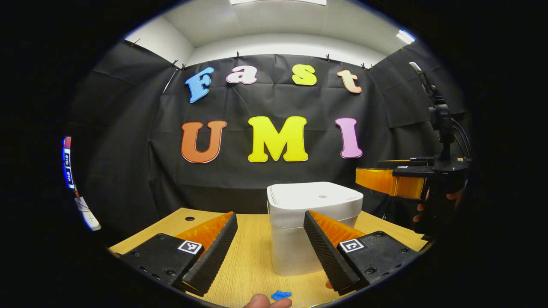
measured depth of the surface at column 383, row 203 - 72.3 cm
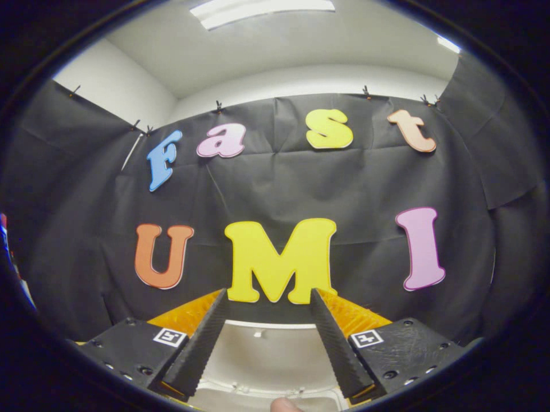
measured depth of the surface at column 186, row 285 - 52.4 cm
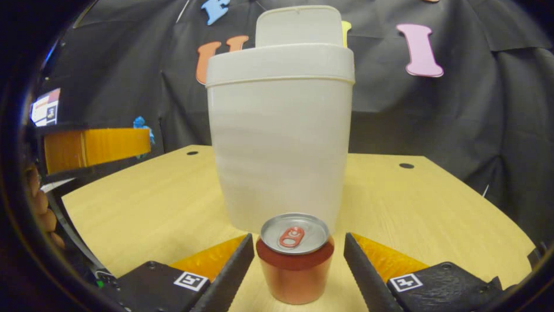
measured depth of the surface at column 256, row 201 - 25.6 cm
